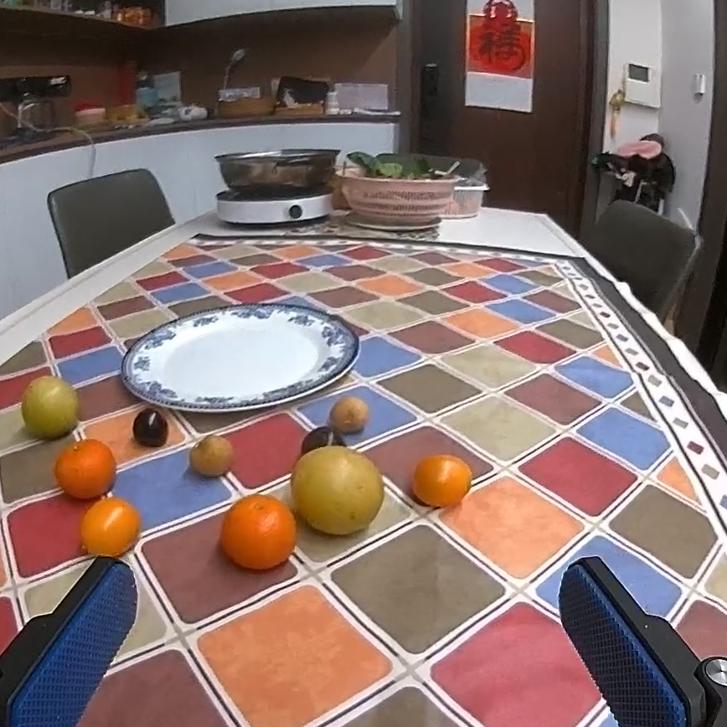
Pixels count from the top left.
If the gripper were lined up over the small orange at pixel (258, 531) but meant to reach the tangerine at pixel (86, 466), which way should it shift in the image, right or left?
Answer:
left
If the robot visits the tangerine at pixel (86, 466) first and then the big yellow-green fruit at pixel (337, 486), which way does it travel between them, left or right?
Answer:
right
